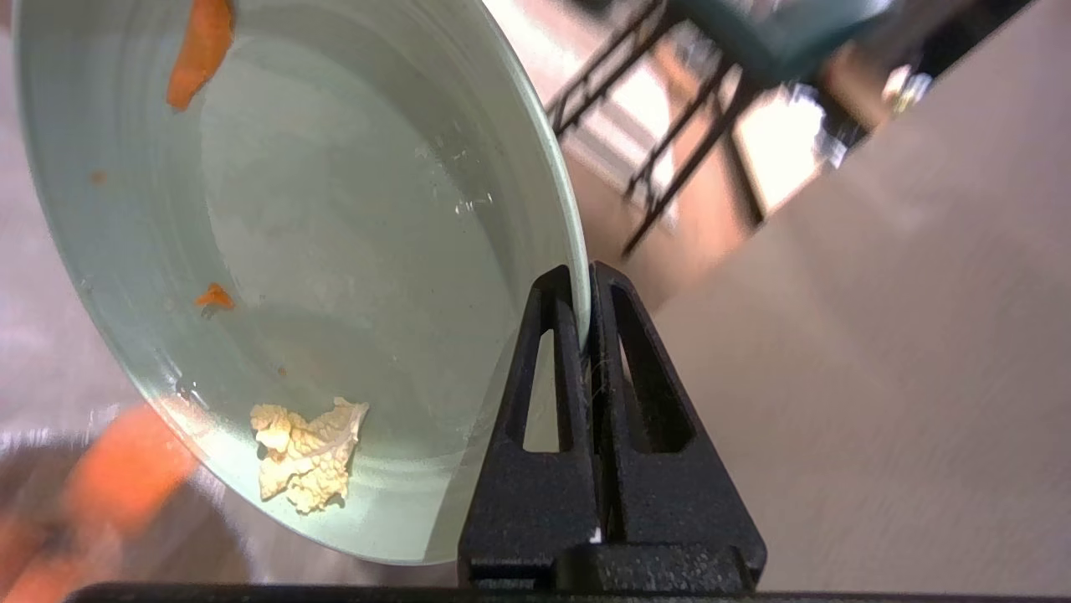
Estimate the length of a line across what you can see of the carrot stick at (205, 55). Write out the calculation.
Physical size ~ 1.3 cm
Edge pixels: (181, 48), (222, 60)
Size in pixels = sqrt((222 - 181)**2 + (60 - 48)**2) = 43 px
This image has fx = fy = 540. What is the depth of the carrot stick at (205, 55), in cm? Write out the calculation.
Depth = focal length * physical size / size in pixels = 540 * 1.3 / 43 = 16.3 cm
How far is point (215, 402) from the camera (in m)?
0.203
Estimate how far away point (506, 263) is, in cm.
15.3
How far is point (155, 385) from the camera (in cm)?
19.7
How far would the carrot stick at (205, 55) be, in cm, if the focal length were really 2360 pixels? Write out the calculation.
Depth = focal length * physical size / size in pixels = 2360 * 1.3 / 43 = 71.3 cm
